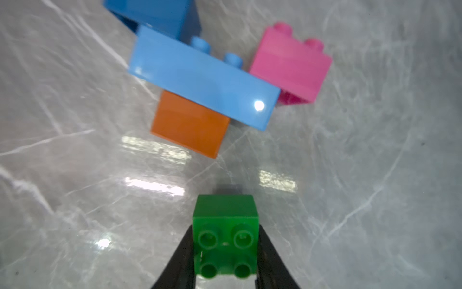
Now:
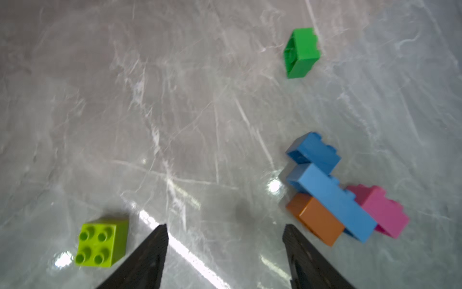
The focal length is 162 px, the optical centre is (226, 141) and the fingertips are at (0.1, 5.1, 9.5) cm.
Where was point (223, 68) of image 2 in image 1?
out of view
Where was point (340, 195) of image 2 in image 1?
[213, 66]
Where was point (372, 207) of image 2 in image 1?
[268, 65]
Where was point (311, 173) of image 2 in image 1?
[143, 42]
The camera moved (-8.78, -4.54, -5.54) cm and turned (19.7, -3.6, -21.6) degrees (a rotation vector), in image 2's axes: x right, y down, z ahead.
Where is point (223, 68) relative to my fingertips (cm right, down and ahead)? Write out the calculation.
Same point in image 1: out of view, so can't triangulate
Depth by eye ≈ 18.8 cm
Right of the camera ≈ -0.3 cm
Down from the camera ≈ -7.9 cm
Offset = (right, down, depth) − fingertips = (-0.3, -7.9, 18.8) − (0.1, 5.1, 9.5) = (-0.4, -13.0, 9.3) cm
Between the fingers? no
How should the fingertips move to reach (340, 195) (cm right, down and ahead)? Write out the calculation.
Same point in image 1: (213, 66)
Lens distortion: small
Corrected for the turn = (213, 66) rotated by (-19.7, 3.6, 21.6) degrees = (240, 127)
Shift in x = 240 − 340 = -100 px
Pixels from centre = 240 − 226 = 14 px
Depth = (focal length × move right − pixels from centre × move ahead) ÷ shift = (162 × (-8.78) − 14 × (-5.54)) ÷ (-100) = (-1422.36 − (-77.56)) ÷ (-100) = -1344.8 ÷ (-100) = 13.4 cm
Right of the camera ≈ 9.5 cm
Down from the camera ≈ 4.2 cm
Offset = (right, down, depth) − fingertips = (9.5, 4.2, 13.4) − (0.1, 5.1, 9.5) = (9.4, -0.9, 3.9) cm
Between the fingers? no
